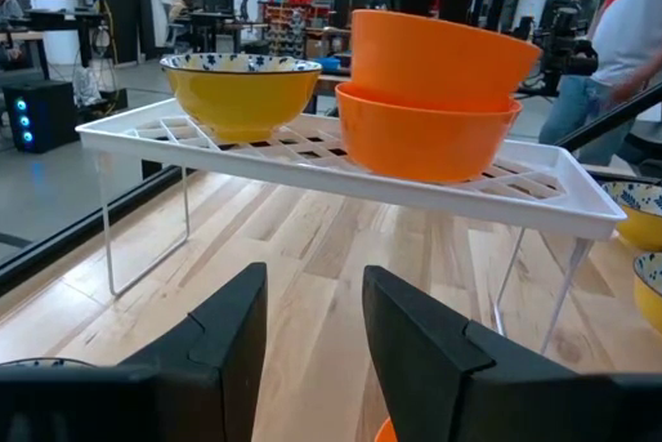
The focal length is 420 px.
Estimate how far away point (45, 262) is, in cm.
41.4
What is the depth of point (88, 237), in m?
0.465
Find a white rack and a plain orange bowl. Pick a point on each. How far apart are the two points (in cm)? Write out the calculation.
White rack: pixel (535, 191), depth ≈ 26.2 cm
Plain orange bowl: pixel (417, 144), depth ≈ 24.0 cm
Gap across the image ≈ 8.6 cm
Depth gap = 26.2 - 24.0 = 2.2 cm
Distance = √(gap across the image² + depth gap²) = √(8.6² + 2.2²) = 8.9 cm
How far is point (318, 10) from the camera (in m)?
3.232
